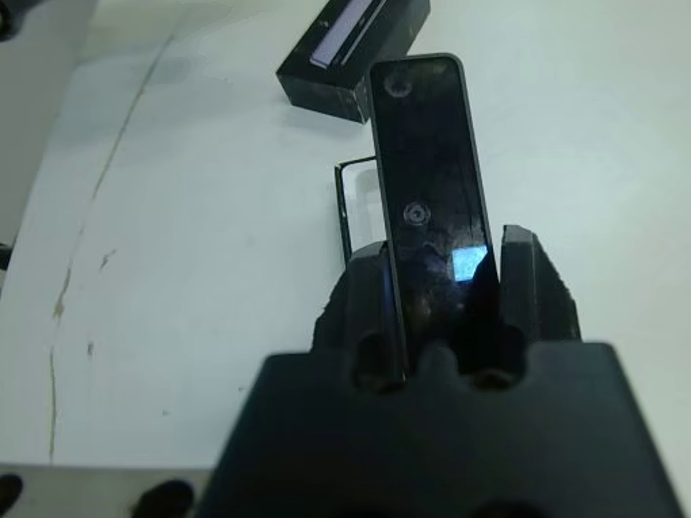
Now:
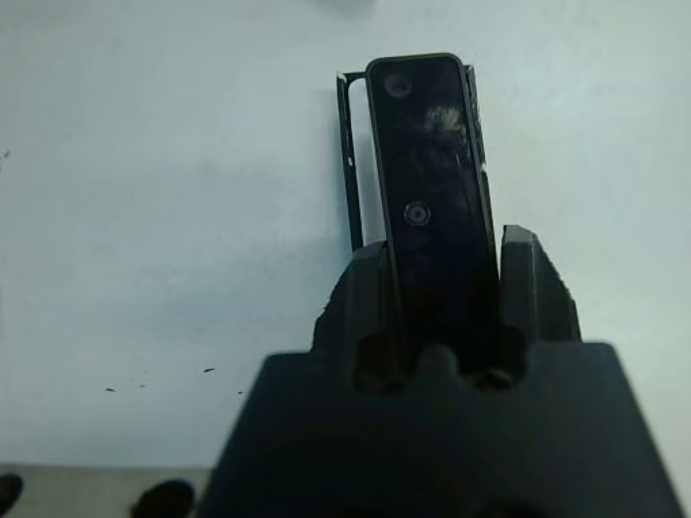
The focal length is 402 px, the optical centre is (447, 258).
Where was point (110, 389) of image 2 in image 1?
[165, 411]
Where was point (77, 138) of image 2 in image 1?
[164, 236]
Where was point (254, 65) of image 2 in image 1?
[283, 176]
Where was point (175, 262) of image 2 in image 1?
[223, 309]
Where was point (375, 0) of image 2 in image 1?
[363, 127]
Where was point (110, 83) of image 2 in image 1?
[189, 200]
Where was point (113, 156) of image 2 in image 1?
[186, 244]
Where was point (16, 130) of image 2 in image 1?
[121, 236]
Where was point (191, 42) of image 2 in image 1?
[243, 169]
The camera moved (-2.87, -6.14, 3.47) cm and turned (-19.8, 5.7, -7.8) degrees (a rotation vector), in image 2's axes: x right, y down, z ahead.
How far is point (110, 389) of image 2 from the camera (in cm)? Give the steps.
In image 1: (165, 411)
Lens distortion: small
With the camera's turn undone = (165, 411) rotated by (19.8, -5.7, 7.8) degrees = (109, 229)
Parallax in y = 229 − 389 = -160 px
Pixels from centre = 229 − 258 = -29 px
Depth = (focal length × move down − pixels from centre × move ahead) / parallax = (402 × (-6.14) − (-29) × 3.47) / (-160) = (-2468.28 − (-100.63)) / (-160) = -2367.65 / (-160) = 14.8 cm
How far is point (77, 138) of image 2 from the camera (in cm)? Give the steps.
In image 1: (164, 236)
Lens distortion: small
With the camera's turn undone = (164, 236) rotated by (19.8, -5.7, 7.8) degrees = (81, 28)
Parallax in y = 28 − 138 = -110 px
Pixels from centre = 28 − 258 = -230 px
Depth = (focal length × move down − pixels from centre × move ahead) / parallax = (402 × (-6.14) − (-230) × 3.47) / (-110) = (-2468.28 − (-798.1)) / (-110) = -1670.18 / (-110) = 15.2 cm
